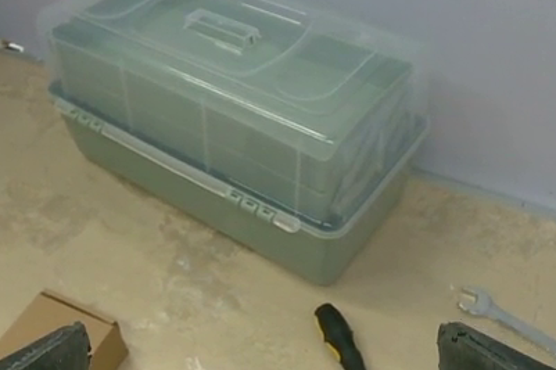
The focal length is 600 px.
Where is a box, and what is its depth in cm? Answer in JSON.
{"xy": [271, 90], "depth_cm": 55.3}
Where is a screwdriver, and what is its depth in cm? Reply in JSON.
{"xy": [332, 323], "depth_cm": 59.5}
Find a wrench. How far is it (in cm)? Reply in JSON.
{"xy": [483, 308], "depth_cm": 62.7}
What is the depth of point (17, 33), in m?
1.008
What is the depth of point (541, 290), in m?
0.645
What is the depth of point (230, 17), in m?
0.642
